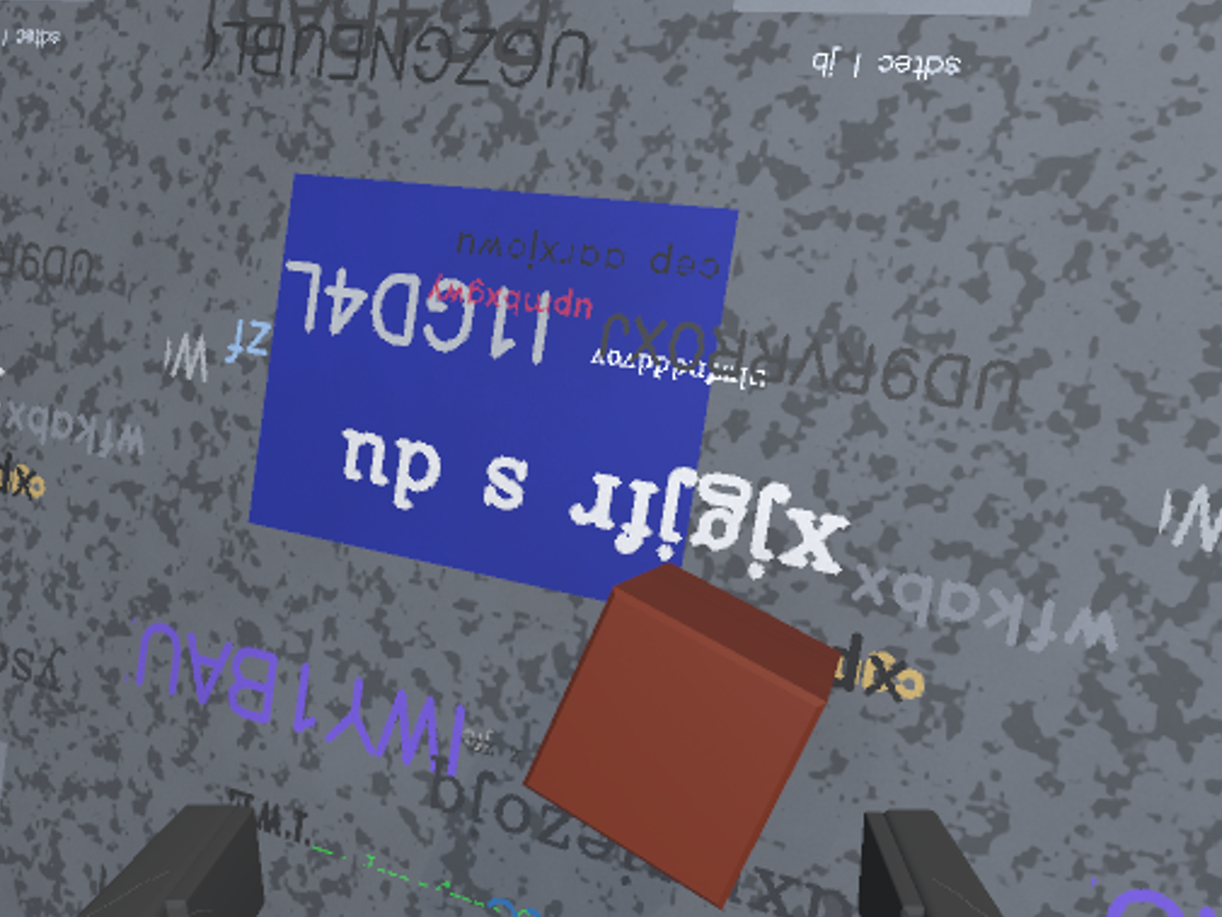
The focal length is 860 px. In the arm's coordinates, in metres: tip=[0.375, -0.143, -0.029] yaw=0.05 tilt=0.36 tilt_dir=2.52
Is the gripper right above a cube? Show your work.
Cube: pixel (683, 727)
Going straight down, the gripper lands at: (643, 758)
Gap right in the picture: about 0.007 m
Gap up in the picture: about 0.006 m
Picture right, in the arm's axes = (cos(yaw), sin(yaw)) = (cos(0.05), sin(0.05)) = (0.999, 0.050)
Picture up, in the arm's axes = (-sin(yaw), cos(yaw)) = (-0.050, 0.999)
Move = gap right * picture right + gap up * picture up = 0.007 * (0.999, 0.050) + 0.006 * (-0.050, 0.999) = (0.007, 0.006) m
Target = tip + move = (0.375, -0.143) + (0.007, 0.006) = (0.382, -0.137) m
Distance to move = sqrt(0.007^2 + 0.006^2) = 0.009 m
Lined up (within 0.02 m)? 0.009 < 0.02, so yes
